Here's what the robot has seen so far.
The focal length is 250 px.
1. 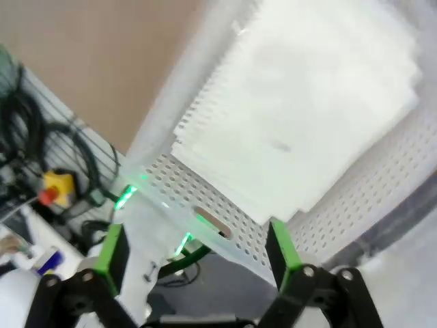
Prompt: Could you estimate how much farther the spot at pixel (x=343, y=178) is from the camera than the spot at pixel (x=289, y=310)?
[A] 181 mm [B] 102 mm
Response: A

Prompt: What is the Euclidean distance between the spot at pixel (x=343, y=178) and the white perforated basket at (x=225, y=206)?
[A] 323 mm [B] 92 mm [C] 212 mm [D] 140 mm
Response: D

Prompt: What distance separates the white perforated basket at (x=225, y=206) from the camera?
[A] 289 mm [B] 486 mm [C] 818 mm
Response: A

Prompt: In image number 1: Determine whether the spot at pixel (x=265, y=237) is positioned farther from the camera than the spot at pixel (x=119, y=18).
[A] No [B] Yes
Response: B

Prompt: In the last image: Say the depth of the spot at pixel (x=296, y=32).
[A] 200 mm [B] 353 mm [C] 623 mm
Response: A

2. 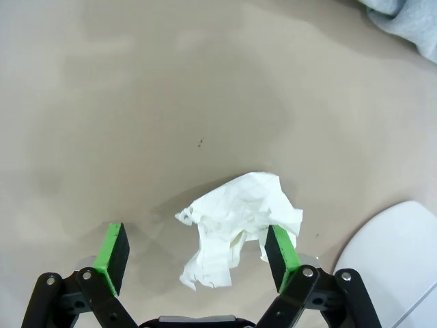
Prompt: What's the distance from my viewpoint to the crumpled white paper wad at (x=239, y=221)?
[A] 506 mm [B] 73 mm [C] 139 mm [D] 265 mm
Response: C

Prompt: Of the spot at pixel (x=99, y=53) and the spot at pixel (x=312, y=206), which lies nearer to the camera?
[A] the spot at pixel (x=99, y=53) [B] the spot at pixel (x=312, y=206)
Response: A

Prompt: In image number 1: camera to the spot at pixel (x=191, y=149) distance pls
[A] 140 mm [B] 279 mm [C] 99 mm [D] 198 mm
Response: B

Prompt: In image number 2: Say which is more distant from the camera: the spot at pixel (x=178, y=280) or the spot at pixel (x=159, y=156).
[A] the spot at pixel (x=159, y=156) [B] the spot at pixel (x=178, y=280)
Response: B

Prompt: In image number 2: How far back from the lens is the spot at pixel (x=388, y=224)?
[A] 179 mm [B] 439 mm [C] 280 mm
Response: A

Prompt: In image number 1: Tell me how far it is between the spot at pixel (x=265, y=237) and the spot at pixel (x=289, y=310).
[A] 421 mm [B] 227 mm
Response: B

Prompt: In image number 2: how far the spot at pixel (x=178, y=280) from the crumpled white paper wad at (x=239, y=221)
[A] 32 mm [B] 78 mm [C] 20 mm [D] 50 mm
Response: B

